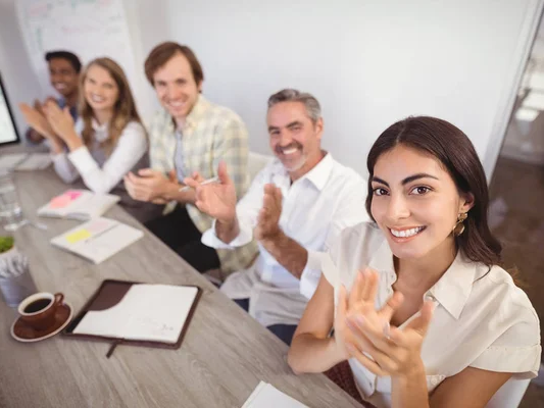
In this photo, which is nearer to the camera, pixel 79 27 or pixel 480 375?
pixel 480 375

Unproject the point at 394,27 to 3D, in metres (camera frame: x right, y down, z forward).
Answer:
(0.52, -0.75, 1.39)

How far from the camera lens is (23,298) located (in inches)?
40.3

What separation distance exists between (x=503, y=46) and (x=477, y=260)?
93 centimetres

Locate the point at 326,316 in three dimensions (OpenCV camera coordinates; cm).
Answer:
(15, 30, 88)

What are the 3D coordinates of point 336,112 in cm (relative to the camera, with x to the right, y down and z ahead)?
(34, -48, 171)

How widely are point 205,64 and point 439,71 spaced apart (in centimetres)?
160

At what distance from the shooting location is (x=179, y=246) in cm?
186

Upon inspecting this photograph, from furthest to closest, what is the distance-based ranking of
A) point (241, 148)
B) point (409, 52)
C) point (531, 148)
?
point (531, 148) > point (241, 148) > point (409, 52)

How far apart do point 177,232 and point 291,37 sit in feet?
4.04

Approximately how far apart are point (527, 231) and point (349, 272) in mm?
2461

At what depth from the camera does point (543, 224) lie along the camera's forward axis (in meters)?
2.65

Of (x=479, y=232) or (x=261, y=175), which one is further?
(x=261, y=175)

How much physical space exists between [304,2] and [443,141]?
4.47 feet

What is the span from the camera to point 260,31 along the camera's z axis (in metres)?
1.89

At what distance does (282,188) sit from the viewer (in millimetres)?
1404

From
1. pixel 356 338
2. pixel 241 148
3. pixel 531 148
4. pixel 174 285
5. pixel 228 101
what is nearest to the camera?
pixel 356 338

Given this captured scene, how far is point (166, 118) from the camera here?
1875mm

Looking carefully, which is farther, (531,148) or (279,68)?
(531,148)

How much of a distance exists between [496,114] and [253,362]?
126 cm

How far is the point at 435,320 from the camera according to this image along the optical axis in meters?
0.73

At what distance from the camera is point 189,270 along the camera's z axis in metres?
1.13

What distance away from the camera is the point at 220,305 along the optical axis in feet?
3.19
